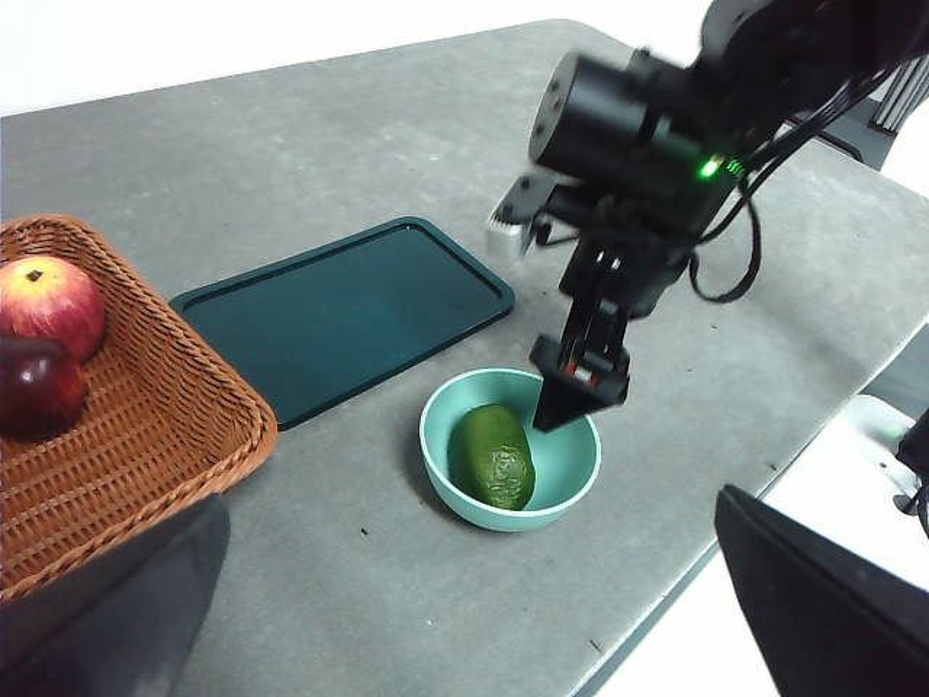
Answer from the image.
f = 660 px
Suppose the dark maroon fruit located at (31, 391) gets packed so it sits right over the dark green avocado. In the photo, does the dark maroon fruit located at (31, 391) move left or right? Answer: Right.
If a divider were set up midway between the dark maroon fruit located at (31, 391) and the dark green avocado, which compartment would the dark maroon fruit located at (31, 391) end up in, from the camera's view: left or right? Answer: Left.
